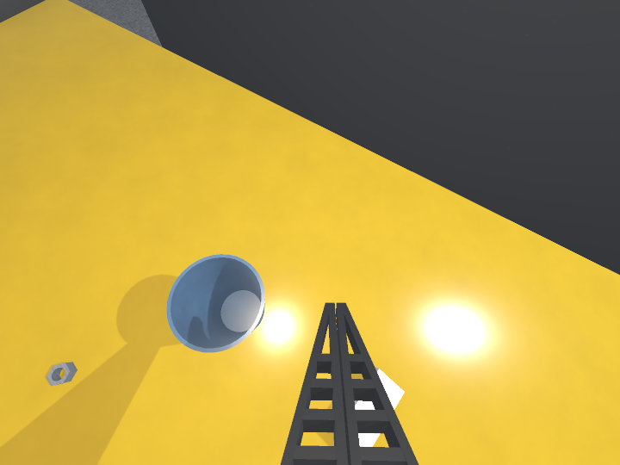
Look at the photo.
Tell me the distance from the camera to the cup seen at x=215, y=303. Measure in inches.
About 11.1 inches
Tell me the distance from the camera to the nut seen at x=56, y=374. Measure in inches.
About 10.3 inches
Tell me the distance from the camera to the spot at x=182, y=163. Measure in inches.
About 14.9 inches
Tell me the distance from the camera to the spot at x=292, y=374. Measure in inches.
About 11.1 inches
